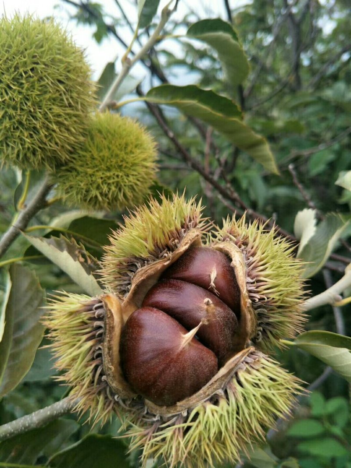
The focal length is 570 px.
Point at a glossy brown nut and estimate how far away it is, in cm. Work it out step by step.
Pixel: (162, 358)
Endpoints: (126, 322), (196, 391)
Span in pixels = sqrt((196 - 126)**2 + (391 - 322)**2) = 98 px
True span ~ 3.1 cm
Distance = focal length * true span / span in pixels = 570 * 3.1 / 98 = 18.0 cm
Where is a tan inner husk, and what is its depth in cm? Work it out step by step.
Pixel: (135, 301)
Endpoints: (107, 382), (244, 259)
Span in pixels = sqrt((244 - 107)**2 + (382 - 259)**2) = 184 px
True span ~ 6.1 cm
Distance = focal length * true span / span in pixels = 570 * 6.1 / 184 = 18.9 cm
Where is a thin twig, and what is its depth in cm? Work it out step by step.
Pixel: (205, 175)
Endpoints: (137, 92), (295, 239)
Span in pixels = sqrt((295 - 137)**2 + (239 - 92)**2) = 216 px
True span ~ 12.0 cm
Distance = focal length * true span / span in pixels = 570 * 12.0 / 216 = 31.7 cm
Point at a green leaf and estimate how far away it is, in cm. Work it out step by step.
Pixel: (216, 117)
Endpoints: (162, 84), (277, 168)
Span in pixels = sqrt((277 - 162)**2 + (168 - 84)**2) = 142 px
True span ~ 6.5 cm
Distance = focal length * true span / span in pixels = 570 * 6.5 / 142 = 26.1 cm
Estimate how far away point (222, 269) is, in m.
0.195
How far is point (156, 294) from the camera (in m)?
0.193
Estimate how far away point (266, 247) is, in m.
0.195
